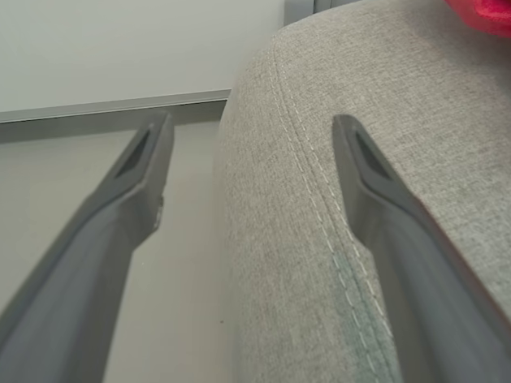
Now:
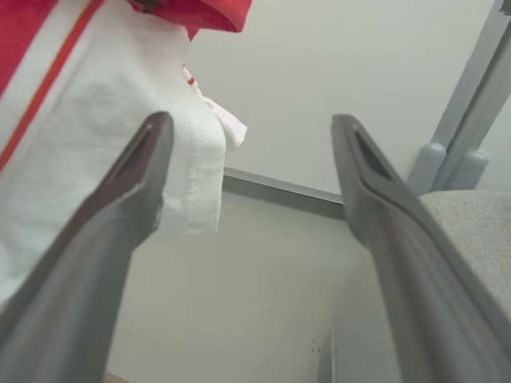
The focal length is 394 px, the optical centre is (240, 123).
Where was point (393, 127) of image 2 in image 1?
out of view
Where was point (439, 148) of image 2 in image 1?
out of view
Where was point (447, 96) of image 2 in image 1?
out of view
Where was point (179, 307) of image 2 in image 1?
hidden
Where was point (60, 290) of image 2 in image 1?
on the gripper
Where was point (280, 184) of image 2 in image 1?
[142, 103]
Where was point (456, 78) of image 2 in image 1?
out of view
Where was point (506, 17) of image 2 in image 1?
out of view
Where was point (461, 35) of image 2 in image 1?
out of view
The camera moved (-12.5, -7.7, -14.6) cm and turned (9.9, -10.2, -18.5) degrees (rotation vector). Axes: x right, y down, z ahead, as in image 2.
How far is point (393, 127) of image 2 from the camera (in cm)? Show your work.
Same point in image 1: out of view, so can't triangulate
Depth ≈ 69.1 cm
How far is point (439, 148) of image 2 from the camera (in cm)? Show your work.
Same point in image 1: out of view, so can't triangulate
Depth ≈ 67.8 cm
